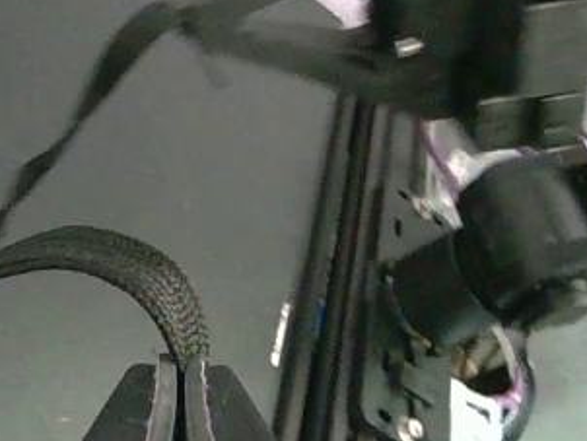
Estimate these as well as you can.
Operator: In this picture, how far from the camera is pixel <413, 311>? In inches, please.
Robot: It's roughly 19.4 inches from the lens.
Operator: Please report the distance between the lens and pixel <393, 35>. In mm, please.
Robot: Roughly 232 millimeters.
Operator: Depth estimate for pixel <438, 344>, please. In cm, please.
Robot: It's about 49.8 centimeters away.
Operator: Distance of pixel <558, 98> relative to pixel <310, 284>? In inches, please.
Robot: My estimate is 11.3 inches.
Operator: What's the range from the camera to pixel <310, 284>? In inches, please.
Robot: Looks like 18.9 inches.
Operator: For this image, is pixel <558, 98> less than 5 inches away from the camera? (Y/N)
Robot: N
